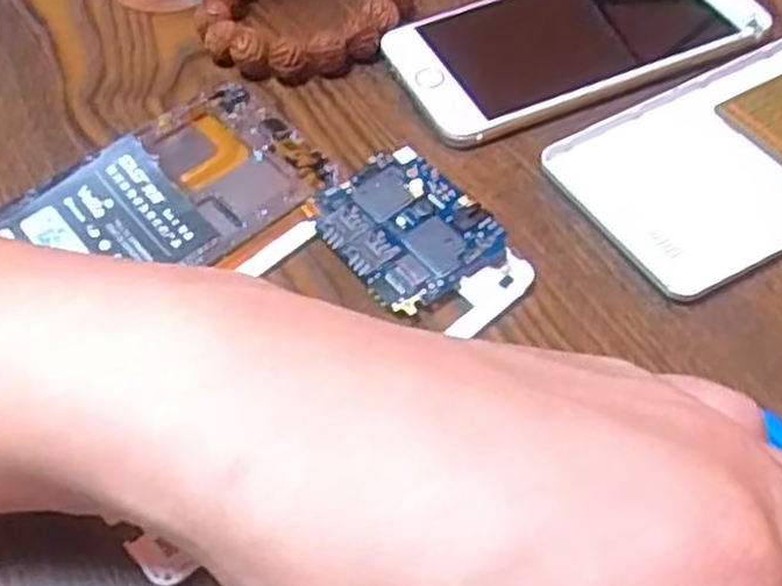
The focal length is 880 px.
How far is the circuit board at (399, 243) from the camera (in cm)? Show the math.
Endpoints: (353, 173), (458, 291)
Physical size ≈ 5.0 cm
Size in pixels = √((458 − 353)² + (291 − 173)²) = 158 px
Distance from the camera = focal length × physical size / size in pixels = 880 × 5.0 / 158 = 27.8 cm
